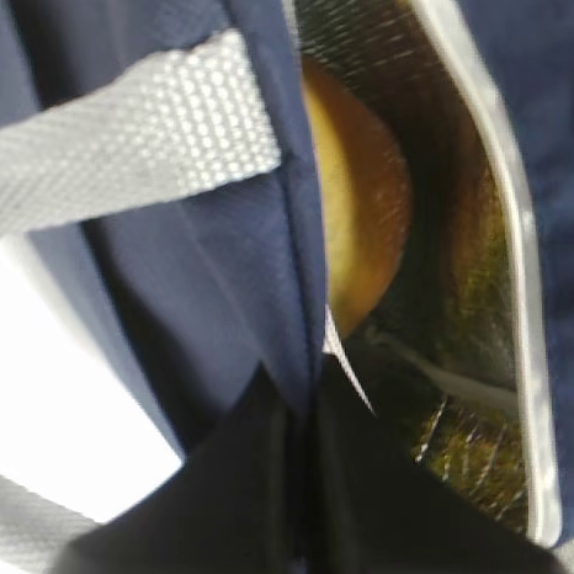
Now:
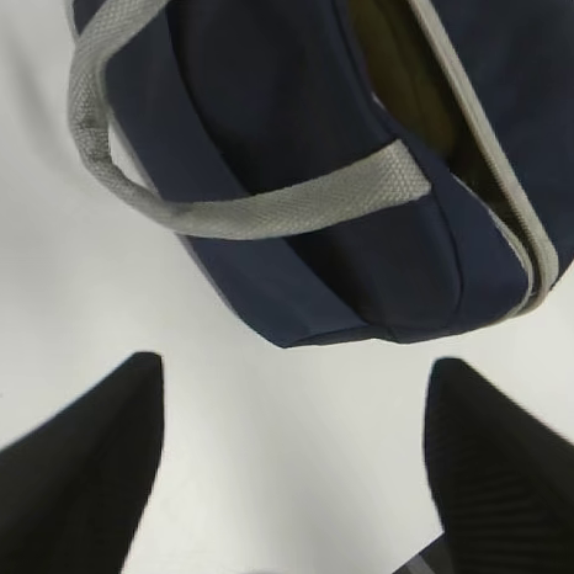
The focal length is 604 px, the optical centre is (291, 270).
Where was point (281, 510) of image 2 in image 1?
out of view
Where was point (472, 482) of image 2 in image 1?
on the gripper
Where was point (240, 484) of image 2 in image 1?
out of view
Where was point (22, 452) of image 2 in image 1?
on the gripper
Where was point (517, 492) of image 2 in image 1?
on the gripper
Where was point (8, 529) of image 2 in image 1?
on the gripper
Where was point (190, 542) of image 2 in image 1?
out of view
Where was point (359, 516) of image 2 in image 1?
out of view
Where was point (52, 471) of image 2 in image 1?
on the gripper
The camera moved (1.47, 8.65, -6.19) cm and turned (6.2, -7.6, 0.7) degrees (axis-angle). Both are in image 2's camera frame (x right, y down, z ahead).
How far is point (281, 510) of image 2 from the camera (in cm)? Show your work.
In image 1: out of view, so can't triangulate
Depth by eye ≈ 37.4 cm
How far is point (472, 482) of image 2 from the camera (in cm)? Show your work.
In image 1: it moves with the camera, so can't triangulate
Depth by eye ≈ 9.4 cm
